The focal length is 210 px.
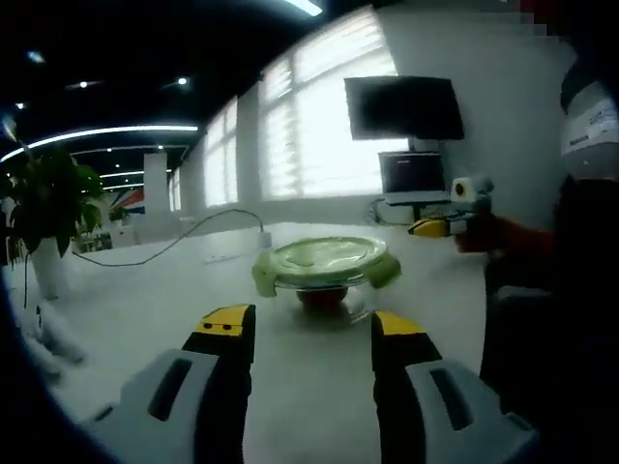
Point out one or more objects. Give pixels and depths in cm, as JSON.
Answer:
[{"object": "container", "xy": [322, 278], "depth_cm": 18.3}, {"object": "dark monitor", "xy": [405, 108], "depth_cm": 86.1}]

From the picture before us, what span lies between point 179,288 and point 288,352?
27.8 cm

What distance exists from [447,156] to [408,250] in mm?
869

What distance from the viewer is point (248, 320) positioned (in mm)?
93

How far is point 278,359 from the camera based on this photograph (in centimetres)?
16.2

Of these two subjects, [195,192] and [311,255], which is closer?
[311,255]

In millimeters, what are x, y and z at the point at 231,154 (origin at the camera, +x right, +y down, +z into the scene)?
(-1381, -1157, 2997)

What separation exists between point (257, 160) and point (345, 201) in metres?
1.437

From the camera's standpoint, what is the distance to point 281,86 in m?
2.050

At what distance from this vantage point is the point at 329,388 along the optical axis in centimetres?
12.4

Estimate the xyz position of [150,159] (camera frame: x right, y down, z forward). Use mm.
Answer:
(-4486, -1786, 3951)

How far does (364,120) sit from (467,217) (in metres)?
0.817

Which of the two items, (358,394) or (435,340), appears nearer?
(358,394)

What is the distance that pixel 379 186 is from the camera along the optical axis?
1428 millimetres

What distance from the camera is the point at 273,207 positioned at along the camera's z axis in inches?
91.61

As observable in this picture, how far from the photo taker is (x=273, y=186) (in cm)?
228.5

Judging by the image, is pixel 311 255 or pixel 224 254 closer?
pixel 311 255

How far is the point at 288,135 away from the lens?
6.704ft
